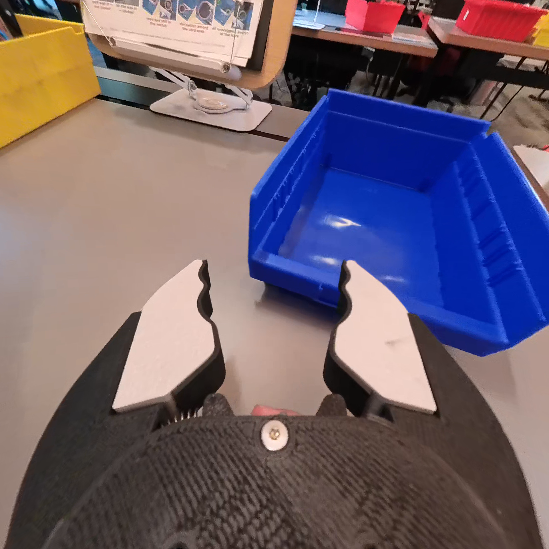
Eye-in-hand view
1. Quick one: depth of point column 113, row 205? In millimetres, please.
From where the picture was taken, point column 113, row 205 is about 292 millimetres away.
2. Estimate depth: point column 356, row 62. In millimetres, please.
Seen from the camera, point column 356, row 62 lies at a depth of 1276 millimetres.
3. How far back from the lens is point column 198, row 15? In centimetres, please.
The camera sees point column 198, row 15 at a depth of 32.9 centimetres.
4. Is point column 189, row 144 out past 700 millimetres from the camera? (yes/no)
No
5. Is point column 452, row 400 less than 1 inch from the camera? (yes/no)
No
